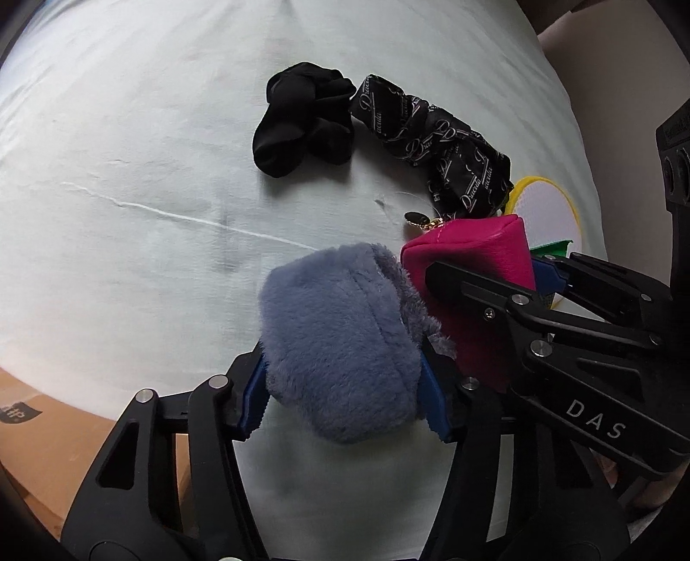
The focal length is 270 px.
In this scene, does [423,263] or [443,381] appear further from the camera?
[423,263]

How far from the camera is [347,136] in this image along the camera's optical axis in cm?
13.3

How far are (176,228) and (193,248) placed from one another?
0.015 meters

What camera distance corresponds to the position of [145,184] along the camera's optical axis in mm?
113

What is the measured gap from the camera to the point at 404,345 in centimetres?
9.3

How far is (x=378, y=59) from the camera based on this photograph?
0.155 m

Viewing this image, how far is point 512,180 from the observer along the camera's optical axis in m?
0.174

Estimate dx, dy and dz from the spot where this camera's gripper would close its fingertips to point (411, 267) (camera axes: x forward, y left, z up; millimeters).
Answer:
(3, -35, 34)

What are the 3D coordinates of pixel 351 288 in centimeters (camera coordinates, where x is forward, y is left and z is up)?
(10.0, -0.3, -0.8)

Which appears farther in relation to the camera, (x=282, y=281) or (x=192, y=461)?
(x=282, y=281)

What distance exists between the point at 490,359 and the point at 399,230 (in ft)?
0.279

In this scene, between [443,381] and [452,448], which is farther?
[452,448]

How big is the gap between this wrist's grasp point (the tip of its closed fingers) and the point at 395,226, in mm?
66

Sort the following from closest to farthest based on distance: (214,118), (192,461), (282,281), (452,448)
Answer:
(192,461) < (282,281) < (214,118) < (452,448)

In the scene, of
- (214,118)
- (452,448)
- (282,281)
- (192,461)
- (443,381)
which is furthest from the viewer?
(452,448)

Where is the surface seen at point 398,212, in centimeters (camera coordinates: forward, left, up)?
(14.8, -3.1, 3.1)

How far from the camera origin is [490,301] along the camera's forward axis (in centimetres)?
9.2

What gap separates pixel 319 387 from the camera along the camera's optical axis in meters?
0.084

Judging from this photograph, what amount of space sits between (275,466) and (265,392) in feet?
0.256

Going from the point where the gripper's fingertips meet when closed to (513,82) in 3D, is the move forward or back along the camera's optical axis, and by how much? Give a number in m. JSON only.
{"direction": "forward", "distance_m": 0.066}

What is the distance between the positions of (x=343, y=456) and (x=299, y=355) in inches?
3.64

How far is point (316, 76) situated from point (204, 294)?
12.9cm

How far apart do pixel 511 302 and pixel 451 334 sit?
42mm

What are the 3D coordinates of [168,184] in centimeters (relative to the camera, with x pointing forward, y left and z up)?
(11.7, 9.6, 4.5)

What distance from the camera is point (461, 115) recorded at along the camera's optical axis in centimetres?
16.8

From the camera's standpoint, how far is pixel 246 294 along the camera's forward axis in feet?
0.410

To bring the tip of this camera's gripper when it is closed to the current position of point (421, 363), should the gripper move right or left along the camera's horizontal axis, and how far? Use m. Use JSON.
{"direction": "right", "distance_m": 0.029}
